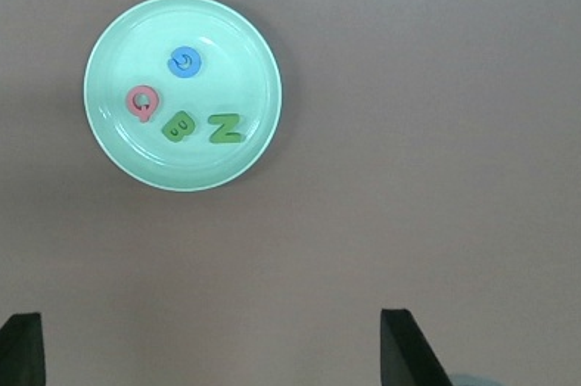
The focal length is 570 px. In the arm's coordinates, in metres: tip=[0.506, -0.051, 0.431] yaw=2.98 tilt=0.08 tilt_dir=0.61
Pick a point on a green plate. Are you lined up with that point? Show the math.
Green plate: at (182, 74)
Going straight down, the gripper lands at: (258, 99)
Offset right in the image ≈ -0.077 m
Offset up in the image ≈ 0.027 m
Image right, in the arm's axes = (cos(yaw), sin(yaw)) = (cos(2.98), sin(2.98)) = (-0.987, 0.161)
Image up, in the arm's axes = (-sin(yaw), cos(yaw)) = (-0.161, -0.987)
Move = offset right * image right + offset up * image up = -0.077 * (-0.987, 0.161) + 0.027 * (-0.161, -0.987) = (0.072, -0.039) m
New position = tip + move = (0.506, -0.051) + (0.072, -0.039) = (0.578, -0.090) m
Length of the move = sqrt(0.072^2 + (-0.039)^2) = 0.082 m
Lined up (within 0.02 m)? 0.082 >= 0.02, so no
